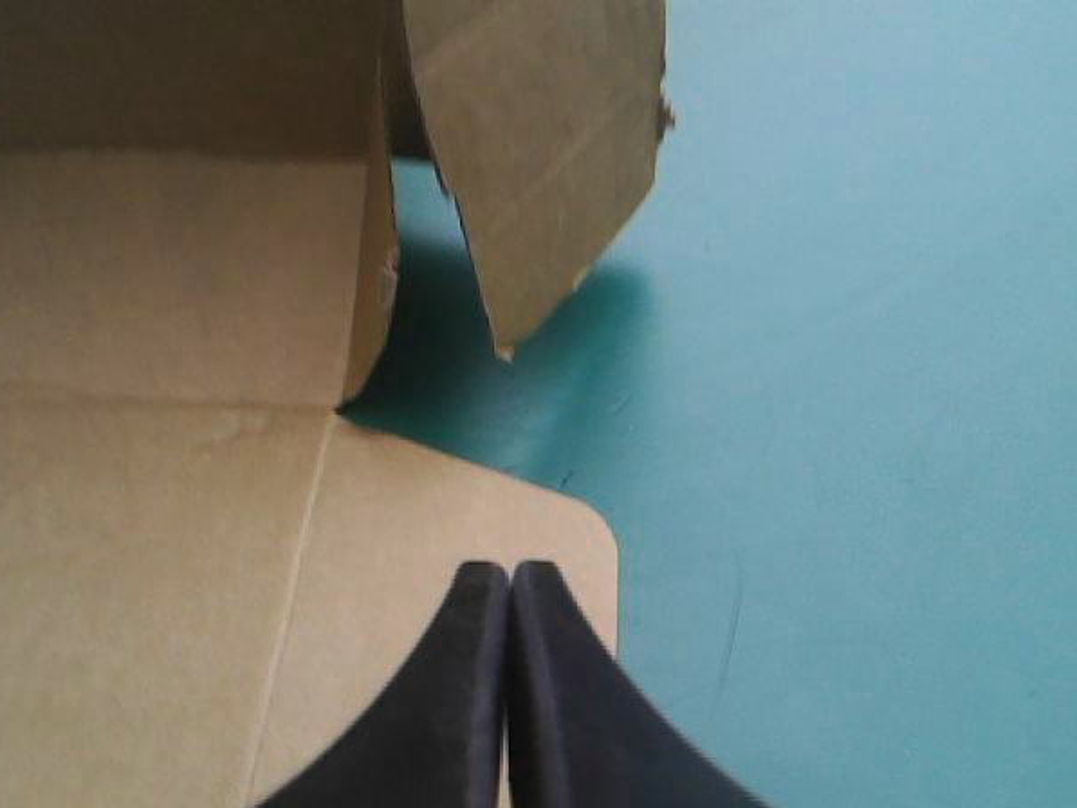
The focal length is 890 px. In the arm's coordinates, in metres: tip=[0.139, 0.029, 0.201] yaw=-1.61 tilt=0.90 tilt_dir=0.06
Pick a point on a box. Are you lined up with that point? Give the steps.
Box: pixel (184, 567)
Going straight down, the gripper lands at: (553, 762)
Offset right in the image ≈ -0.109 m
Offset up in the image ≈ 0.054 m
Image right, in the arm's axes = (cos(yaw), sin(yaw)) = (cos(-1.61), sin(-1.61)) = (-0.039, -0.999)
Image up, in the arm's axes = (-sin(yaw), cos(yaw)) = (0.999, -0.039)
Move = offset right * image right + offset up * image up = -0.109 * (-0.039, -0.999) + 0.054 * (0.999, -0.039) = (0.058, 0.107) m
Goal = tip + move = (0.139, 0.029) + (0.058, 0.107) = (0.197, 0.136) m
Length of the move = sqrt(0.058^2 + 0.107^2) = 0.122 m
Lined up (within 0.02 m)? 0.122 >= 0.02, so no
